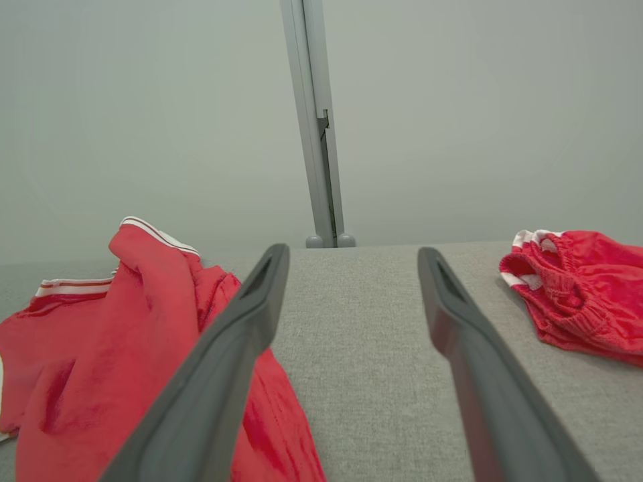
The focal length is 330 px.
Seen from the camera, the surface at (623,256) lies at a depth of 0.258 m.
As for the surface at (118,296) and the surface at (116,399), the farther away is the surface at (118,296).
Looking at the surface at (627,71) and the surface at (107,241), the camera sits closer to the surface at (627,71).
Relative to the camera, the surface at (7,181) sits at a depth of 0.814 m.
